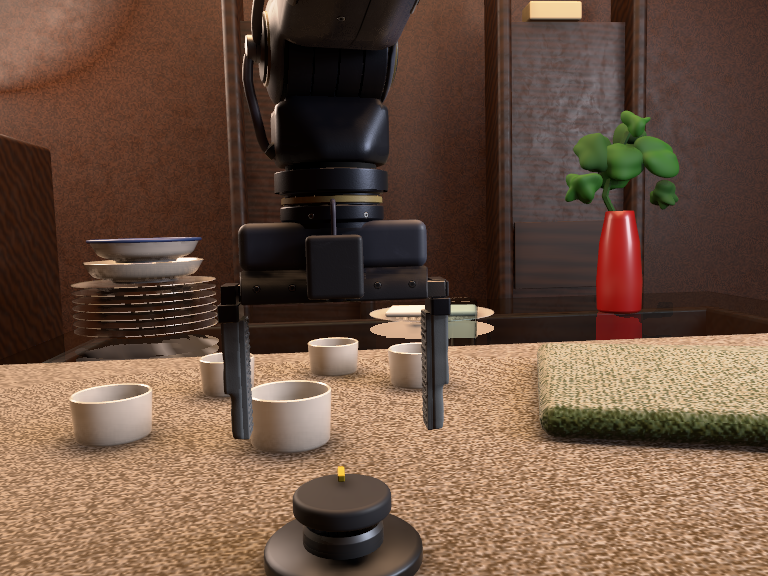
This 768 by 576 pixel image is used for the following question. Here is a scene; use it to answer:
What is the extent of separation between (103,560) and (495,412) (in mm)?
471

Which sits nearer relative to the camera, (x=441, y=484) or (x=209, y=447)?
(x=441, y=484)

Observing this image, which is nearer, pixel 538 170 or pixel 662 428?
pixel 662 428

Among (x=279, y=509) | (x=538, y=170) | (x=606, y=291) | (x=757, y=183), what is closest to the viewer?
(x=279, y=509)

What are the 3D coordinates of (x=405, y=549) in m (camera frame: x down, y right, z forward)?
(0.175, 0.014, 0.431)

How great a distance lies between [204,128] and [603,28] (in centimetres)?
144.4

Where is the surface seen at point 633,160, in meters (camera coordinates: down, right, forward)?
(-0.320, 0.626, 1.614)

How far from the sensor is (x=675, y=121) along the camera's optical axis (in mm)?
2513

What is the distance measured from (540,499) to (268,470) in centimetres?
25.2

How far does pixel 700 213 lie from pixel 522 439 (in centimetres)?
222.6

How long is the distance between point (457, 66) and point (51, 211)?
1497 mm

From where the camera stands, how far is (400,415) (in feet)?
2.559

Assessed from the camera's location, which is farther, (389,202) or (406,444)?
(389,202)

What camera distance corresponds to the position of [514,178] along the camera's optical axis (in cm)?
220.4

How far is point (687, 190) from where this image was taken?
254.3 cm

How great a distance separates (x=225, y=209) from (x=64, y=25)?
0.847 meters

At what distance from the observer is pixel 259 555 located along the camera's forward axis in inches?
17.80

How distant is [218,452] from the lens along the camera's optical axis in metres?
0.665

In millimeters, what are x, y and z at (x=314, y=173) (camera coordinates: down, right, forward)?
(-65, -39, 364)

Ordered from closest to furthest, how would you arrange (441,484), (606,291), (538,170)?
(441,484) < (606,291) < (538,170)

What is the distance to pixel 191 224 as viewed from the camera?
2.385 metres

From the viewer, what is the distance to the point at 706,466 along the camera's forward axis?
23.42 inches

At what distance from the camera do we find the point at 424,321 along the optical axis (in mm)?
406
